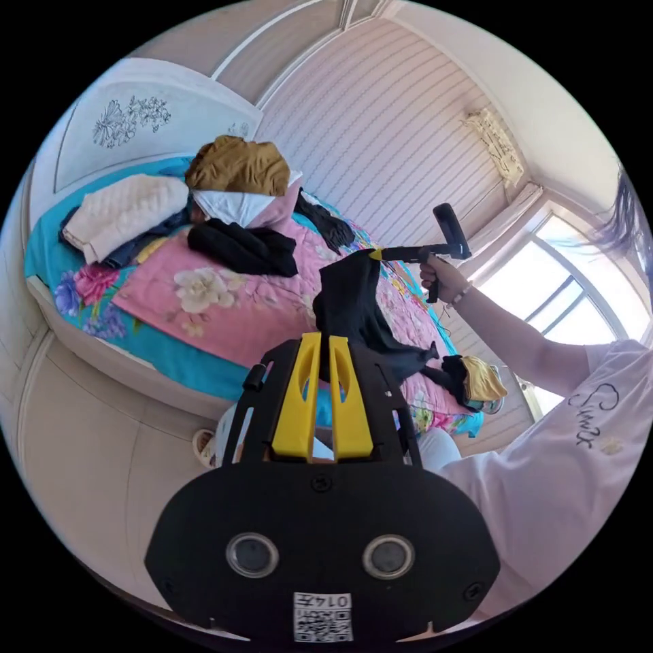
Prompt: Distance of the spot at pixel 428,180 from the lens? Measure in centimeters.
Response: 165.4 cm

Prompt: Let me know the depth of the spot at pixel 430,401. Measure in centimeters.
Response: 72.1 cm

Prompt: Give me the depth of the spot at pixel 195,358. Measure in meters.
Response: 0.311 m

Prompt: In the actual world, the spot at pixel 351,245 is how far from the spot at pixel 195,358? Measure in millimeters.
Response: 1303 mm

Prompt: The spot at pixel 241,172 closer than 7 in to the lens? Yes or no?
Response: No

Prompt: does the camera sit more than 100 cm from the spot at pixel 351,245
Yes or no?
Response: Yes

